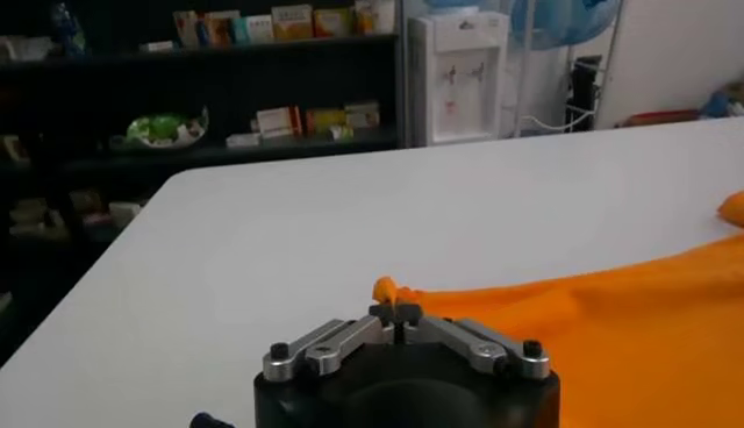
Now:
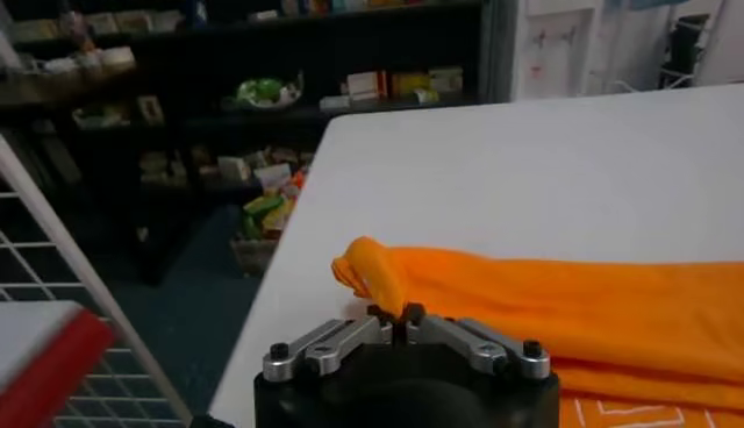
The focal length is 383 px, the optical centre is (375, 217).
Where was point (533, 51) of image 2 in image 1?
[445, 87]
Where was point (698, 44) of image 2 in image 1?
[595, 83]
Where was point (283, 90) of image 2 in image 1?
[180, 128]
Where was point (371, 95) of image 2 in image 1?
[284, 132]
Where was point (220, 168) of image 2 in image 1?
[112, 215]
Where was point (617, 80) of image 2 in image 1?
[528, 115]
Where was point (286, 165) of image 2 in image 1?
hidden
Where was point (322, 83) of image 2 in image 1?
[230, 119]
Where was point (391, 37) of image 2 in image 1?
[302, 72]
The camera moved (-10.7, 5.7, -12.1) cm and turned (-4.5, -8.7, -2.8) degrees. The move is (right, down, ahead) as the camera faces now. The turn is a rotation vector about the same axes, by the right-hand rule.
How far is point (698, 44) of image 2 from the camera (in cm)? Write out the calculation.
Match in image 1: (595, 83)
Lens distortion: small
With the camera's turn undone = (595, 83) rotated by (4.5, 8.7, 2.8) degrees = (698, 45)
Disparity in y = 45 − 44 = 1 px, too small to triangulate
Estimated depth ≈ 153.3 cm
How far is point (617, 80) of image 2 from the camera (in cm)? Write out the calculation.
Match in image 1: (528, 115)
Lens distortion: small
With the camera's turn undone = (528, 115) rotated by (4.5, 8.7, 2.8) degrees = (612, 82)
Disparity in x = 612 − 617 = -5 px, too small to triangulate
Estimated depth ≈ 181.6 cm
